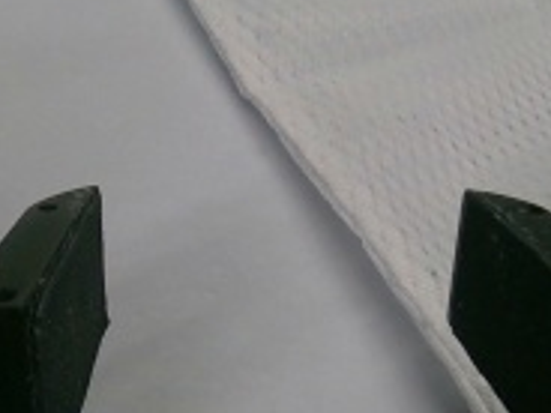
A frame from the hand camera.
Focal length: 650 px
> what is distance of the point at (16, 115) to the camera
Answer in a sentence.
It's 16.4 cm away.
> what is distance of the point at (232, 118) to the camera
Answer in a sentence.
It's 18.7 cm away.
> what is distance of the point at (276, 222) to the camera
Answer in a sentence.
It's 17.3 cm away.
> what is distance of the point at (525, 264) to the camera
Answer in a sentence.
It's 9.1 cm away.
